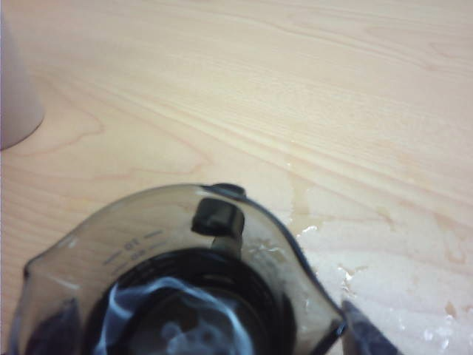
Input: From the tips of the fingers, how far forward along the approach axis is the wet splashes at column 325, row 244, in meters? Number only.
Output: 0.05
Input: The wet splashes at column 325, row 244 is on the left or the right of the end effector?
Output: right
